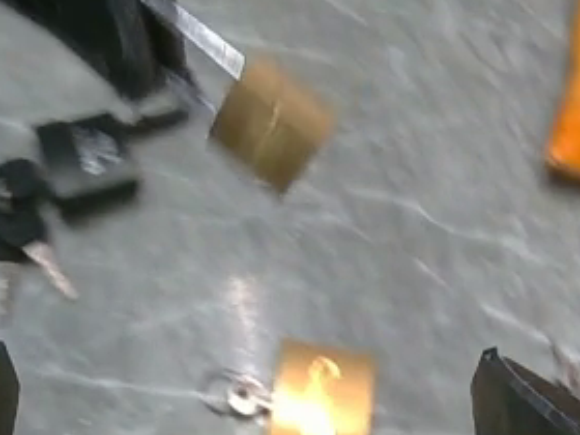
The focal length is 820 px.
Let's figure out how wide the black padlock located at (92, 175) is. In m, please. Format: JSON
Answer: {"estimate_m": 0.048}
Measure how far the black padlock located at (92, 175) and the brass padlock located at (270, 123) are from each other. In m, please. Format: JSON
Answer: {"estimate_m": 0.266}
